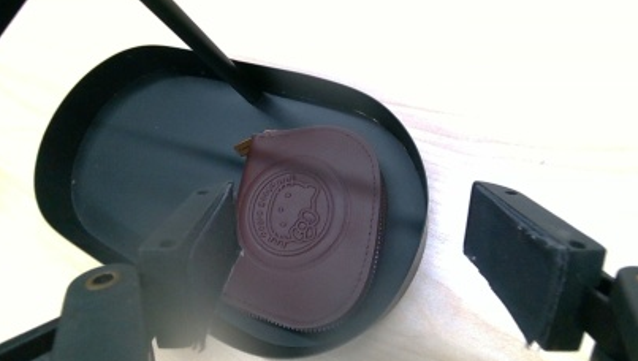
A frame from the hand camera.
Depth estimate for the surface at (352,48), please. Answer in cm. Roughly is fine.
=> Roughly 24 centimetres.
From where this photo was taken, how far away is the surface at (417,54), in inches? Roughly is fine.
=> Roughly 9 inches from the viewpoint.
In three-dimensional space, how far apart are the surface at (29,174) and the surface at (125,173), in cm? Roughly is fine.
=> Best guess: 11 centimetres.
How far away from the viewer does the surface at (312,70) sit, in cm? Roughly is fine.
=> Roughly 24 centimetres.
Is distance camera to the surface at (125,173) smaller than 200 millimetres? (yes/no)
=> No
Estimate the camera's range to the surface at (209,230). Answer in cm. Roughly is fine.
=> About 8 centimetres.
